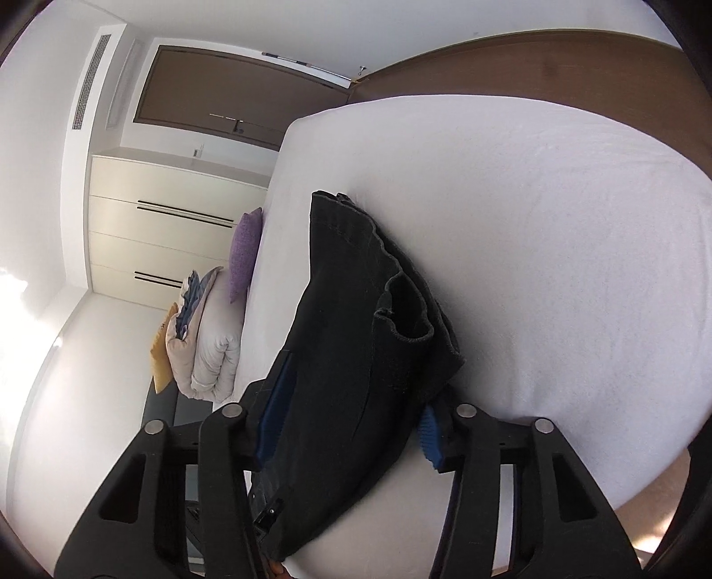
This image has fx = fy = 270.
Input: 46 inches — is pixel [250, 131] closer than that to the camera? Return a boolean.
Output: False
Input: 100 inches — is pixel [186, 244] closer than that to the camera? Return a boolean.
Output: True
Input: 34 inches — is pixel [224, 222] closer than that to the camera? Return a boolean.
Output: False
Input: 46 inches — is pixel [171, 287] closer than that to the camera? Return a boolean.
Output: False
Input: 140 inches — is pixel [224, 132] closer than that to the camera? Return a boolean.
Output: True
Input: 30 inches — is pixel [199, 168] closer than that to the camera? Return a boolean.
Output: False
